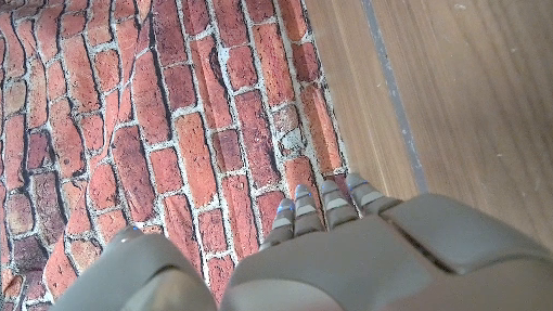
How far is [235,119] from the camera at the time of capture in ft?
1.711

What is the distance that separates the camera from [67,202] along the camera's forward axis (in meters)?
0.545

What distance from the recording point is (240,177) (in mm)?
501

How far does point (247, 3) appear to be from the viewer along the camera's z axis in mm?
560

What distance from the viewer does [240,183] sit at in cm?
49.9

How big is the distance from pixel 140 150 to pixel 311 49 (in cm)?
42.0

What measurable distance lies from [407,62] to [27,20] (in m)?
0.921

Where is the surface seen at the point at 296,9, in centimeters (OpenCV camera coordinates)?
(4.4, -30.4, 58.0)

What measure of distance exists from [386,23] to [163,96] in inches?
17.37

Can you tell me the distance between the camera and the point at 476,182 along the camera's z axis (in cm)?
16.7

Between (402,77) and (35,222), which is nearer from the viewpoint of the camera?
(402,77)

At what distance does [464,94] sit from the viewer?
0.533 ft

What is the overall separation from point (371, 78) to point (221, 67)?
34.0cm

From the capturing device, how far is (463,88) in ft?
0.532

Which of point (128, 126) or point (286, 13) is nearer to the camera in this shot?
point (128, 126)

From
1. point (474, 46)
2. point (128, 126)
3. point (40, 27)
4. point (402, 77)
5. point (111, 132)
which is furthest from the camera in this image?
point (40, 27)

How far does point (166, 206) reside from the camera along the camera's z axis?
49.9 cm

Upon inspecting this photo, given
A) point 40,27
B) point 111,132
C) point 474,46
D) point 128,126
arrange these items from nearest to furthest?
point 474,46
point 128,126
point 111,132
point 40,27

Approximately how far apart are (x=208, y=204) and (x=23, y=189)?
0.455 meters

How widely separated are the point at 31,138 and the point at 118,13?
356 mm

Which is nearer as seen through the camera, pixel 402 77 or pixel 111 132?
pixel 402 77

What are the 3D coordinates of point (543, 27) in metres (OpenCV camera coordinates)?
(0.113, -0.049, 0.112)

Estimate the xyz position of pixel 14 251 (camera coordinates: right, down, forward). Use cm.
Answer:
(-60.6, 20.6, 51.9)
